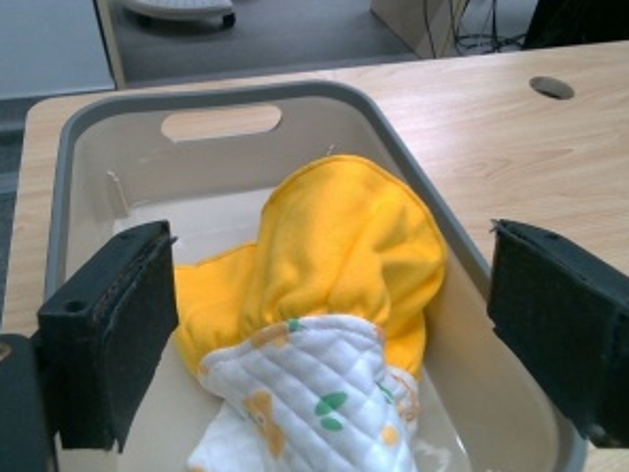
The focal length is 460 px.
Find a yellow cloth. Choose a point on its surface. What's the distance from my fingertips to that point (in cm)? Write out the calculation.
Where the fingertips would meet: pixel (324, 254), depth ≈ 11.4 cm
Yellow cloth: pixel (345, 256), depth ≈ 18.7 cm
Ahead = object depth - fingertip depth = 18.7 - 11.4 = 7.3 cm
Right of the fingertips ≈ 1.5 cm
Down from the fingertips ≈ 0.6 cm
Distance = √(ahead² + right² + down²) = √(7.3² + 1.5² + 0.6²) = 7.5 cm
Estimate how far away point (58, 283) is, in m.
0.197
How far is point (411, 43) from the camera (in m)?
1.855
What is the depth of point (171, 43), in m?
1.748
